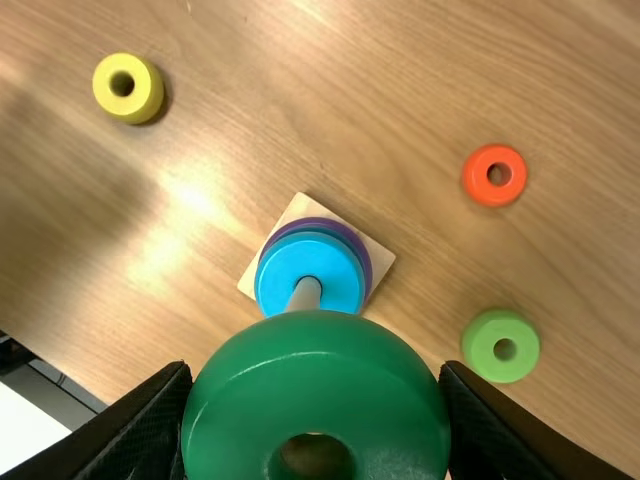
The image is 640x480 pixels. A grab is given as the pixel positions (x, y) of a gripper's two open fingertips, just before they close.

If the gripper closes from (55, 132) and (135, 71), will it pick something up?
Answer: No

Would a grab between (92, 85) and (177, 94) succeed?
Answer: Yes

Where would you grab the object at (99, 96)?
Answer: [[113, 132], [156, 50]]

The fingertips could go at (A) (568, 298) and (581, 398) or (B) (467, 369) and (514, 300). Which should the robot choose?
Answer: B

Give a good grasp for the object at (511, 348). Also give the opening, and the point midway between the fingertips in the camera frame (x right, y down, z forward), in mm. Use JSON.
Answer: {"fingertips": [[468, 374], [528, 304]], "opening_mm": 69, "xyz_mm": [139, 74, 290]}

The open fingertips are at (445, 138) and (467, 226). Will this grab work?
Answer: No

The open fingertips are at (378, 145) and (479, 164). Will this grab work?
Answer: No

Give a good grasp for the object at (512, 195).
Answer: [[480, 131], [495, 220]]

